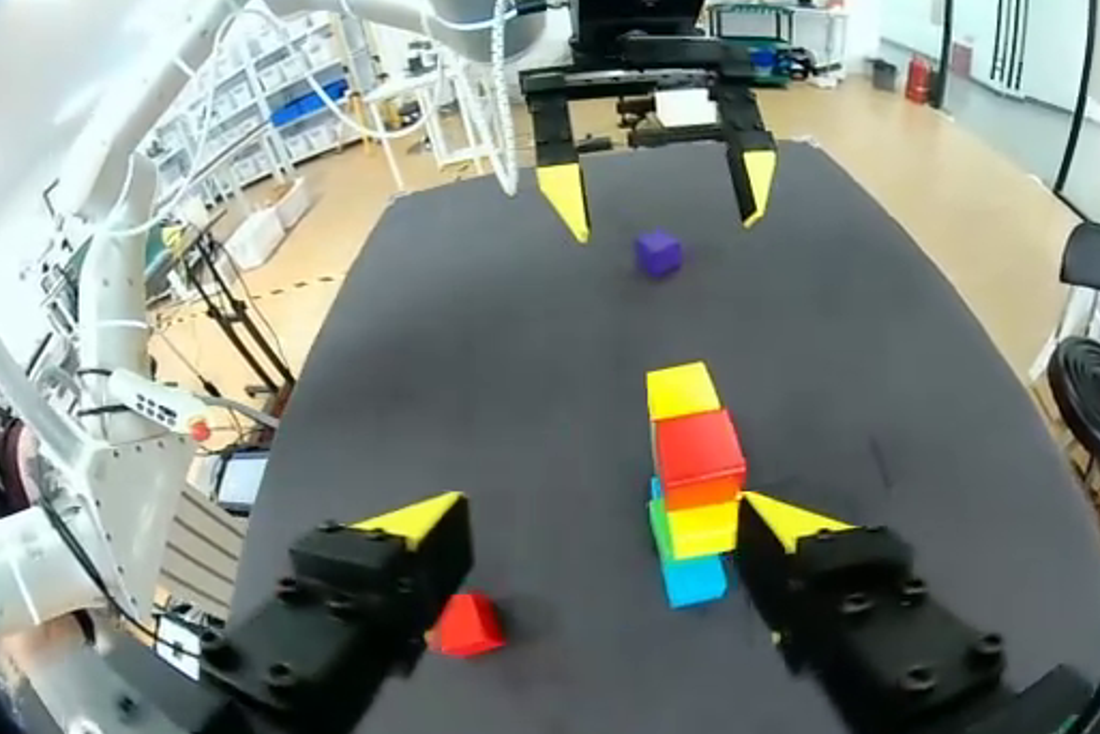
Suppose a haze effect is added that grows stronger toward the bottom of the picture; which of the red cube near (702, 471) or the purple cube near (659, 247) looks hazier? The red cube
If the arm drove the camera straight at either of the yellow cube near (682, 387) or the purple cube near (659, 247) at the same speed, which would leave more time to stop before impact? The purple cube
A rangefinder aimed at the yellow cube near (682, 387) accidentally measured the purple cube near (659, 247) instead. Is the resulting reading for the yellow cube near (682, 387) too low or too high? Too high
